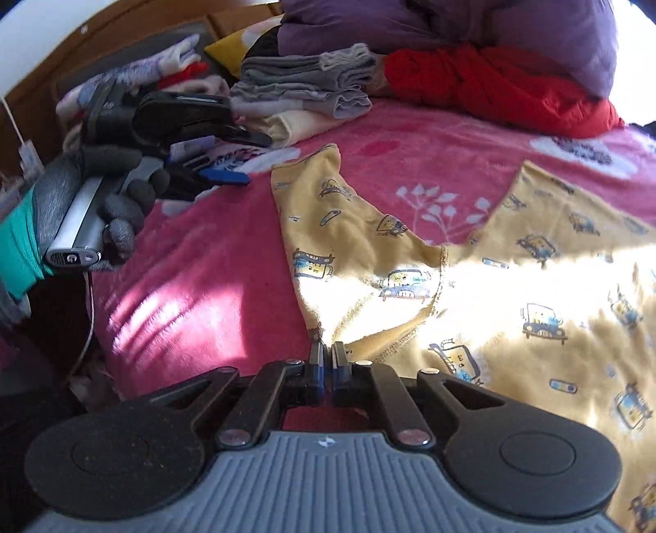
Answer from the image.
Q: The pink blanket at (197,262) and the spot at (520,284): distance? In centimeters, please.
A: 25.8 centimeters
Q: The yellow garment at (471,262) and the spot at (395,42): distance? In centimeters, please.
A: 53.0 centimeters
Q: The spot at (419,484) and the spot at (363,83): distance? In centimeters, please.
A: 48.7 centimeters
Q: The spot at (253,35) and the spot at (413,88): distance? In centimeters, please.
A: 61.8 centimeters
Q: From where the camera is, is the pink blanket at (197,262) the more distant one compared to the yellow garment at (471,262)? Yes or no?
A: yes
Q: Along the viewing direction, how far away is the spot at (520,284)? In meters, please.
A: 0.179 meters
